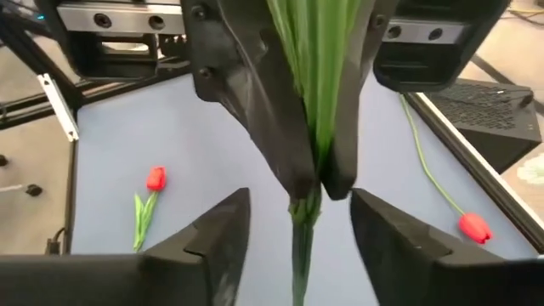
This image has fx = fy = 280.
From the spot at pixel (518, 253), how far is the spot at pixel (512, 24) (cm)? Just the number.
261.5
need distance the spot at pixel (321, 156) to the spot at pixel (21, 140)
Measure in cm. Just the number.
243.5
What's the depth to the spot at pixel (269, 172) (cm)? Just the number.
54.4
What's the distance from my viewpoint to the spot at pixel (512, 24) (cm)? Just the number.
217.9
Find the depth of the spot at pixel (21, 140). Measure in cm. Just the number.
181.3
